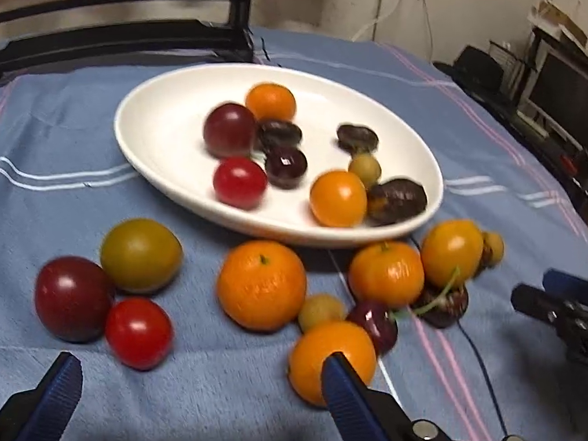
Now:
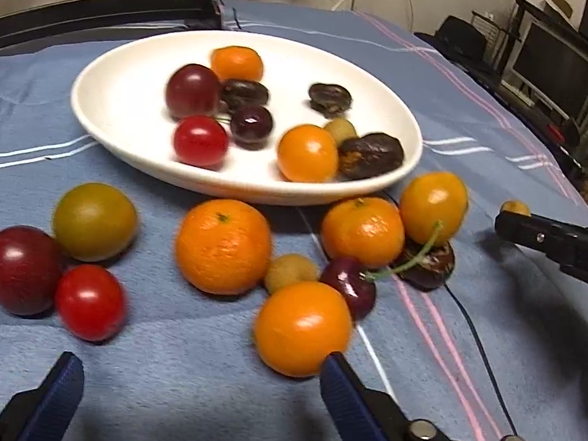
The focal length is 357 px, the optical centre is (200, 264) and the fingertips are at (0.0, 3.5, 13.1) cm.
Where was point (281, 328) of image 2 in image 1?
[312, 361]
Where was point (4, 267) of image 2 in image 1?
[56, 295]
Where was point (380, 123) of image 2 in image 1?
[405, 167]
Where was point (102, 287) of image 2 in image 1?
[151, 319]
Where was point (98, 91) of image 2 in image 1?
[138, 122]
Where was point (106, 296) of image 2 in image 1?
[155, 328]
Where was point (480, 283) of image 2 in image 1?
[490, 322]
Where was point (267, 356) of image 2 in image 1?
[299, 387]
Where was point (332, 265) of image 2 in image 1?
[359, 305]
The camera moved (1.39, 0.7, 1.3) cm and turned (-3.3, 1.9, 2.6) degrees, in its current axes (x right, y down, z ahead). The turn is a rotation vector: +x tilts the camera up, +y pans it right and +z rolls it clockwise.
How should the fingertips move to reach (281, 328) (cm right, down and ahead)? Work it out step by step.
Match in image 1: (312, 361)
Lens distortion: too large to triangulate
Depth ~ 12.4 cm
Right of the camera = (x - centre x) * depth / focal length = (281 - 200) * 12.4 / 357 = 2.8 cm
Down from the camera = (y - centre y) * depth / focal length = (328 - 264) * 12.4 / 357 = 2.2 cm
Offset = (right, down, depth) - fingertips = (2.8, 2.2, 12.4) - (0.0, 3.5, 13.1) = (2.8, -1.3, -0.7) cm
Between the fingers? maybe
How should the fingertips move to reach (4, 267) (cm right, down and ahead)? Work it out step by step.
Match in image 1: (56, 295)
Lens distortion: too large to triangulate
Depth ~ 12.8 cm
Right of the camera ~ -7.9 cm
Down from the camera ~ 0.1 cm
Offset = (right, down, depth) - fingertips = (-7.9, 0.1, 12.8) - (0.0, 3.5, 13.1) = (-7.9, -3.4, -0.3) cm
Between the fingers? no
